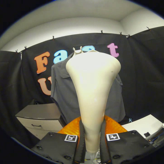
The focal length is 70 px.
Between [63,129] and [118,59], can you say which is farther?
[118,59]

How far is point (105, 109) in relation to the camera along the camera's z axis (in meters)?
0.440

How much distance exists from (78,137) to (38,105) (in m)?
0.823

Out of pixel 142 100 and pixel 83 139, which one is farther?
pixel 142 100

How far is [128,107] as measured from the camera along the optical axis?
41.84 inches

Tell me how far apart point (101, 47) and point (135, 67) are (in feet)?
2.235

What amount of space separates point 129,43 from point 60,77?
52.58 inches

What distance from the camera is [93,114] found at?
0.096 m

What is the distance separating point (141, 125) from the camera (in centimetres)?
50.1

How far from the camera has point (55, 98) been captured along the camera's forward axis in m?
0.428

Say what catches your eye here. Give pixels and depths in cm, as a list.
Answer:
- white table (145, 125): 46.3 cm
- dark grey shirt (62, 90): 45.1 cm
- cream garment steamer (93, 90): 9.7 cm
- grey drawer cabinet (40, 118): 43.8 cm

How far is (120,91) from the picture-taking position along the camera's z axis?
411mm

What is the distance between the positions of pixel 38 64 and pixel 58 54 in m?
0.407

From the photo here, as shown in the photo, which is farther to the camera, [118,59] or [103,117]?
[118,59]

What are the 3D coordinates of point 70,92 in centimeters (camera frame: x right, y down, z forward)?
(-6.9, 7.5, 45.0)

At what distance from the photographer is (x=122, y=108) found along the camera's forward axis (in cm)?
44.1

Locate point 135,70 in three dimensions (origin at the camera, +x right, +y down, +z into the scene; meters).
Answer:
(0.870, -0.223, 0.987)

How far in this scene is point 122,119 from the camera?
1.498 feet
